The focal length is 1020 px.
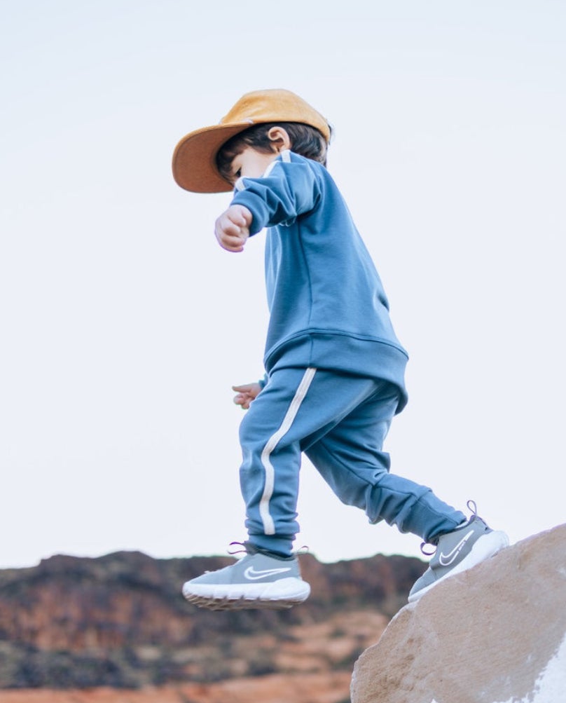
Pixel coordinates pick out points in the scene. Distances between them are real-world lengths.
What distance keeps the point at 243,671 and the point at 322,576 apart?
98.9 inches

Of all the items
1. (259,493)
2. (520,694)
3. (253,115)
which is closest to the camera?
(520,694)

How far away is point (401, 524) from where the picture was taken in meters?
3.38

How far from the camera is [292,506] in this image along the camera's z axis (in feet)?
10.5

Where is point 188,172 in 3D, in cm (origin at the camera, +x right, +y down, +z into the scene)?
(-36, -68, 394)

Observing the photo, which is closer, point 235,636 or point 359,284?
point 359,284

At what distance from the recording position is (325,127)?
12.8ft

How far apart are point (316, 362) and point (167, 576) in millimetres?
12910

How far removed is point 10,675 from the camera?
13.6m

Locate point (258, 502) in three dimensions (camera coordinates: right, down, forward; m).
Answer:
(-0.08, 0.47, 3.16)

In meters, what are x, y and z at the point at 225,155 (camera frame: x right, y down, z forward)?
(-0.21, -0.73, 3.88)

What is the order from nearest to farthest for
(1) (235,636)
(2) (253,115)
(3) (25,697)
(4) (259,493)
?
(4) (259,493) → (2) (253,115) → (3) (25,697) → (1) (235,636)

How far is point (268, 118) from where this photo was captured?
3755mm

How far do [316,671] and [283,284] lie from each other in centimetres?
1264

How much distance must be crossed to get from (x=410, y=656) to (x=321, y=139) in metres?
1.93

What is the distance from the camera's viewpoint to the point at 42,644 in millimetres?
14367

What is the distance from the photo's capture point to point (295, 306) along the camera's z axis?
11.6 feet

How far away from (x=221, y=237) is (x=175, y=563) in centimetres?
1343

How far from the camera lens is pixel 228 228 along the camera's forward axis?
3.05m

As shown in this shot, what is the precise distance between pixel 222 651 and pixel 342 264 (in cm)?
1268

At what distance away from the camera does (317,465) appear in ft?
11.7

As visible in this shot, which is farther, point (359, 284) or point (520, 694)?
point (359, 284)

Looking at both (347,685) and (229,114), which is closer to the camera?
(229,114)
